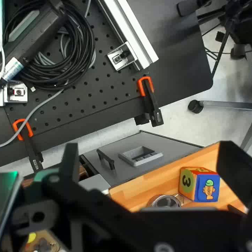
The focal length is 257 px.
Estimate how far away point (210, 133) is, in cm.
142.5
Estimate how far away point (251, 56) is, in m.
1.25
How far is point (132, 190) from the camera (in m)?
0.71
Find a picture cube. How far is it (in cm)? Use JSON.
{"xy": [199, 184], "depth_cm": 66.2}
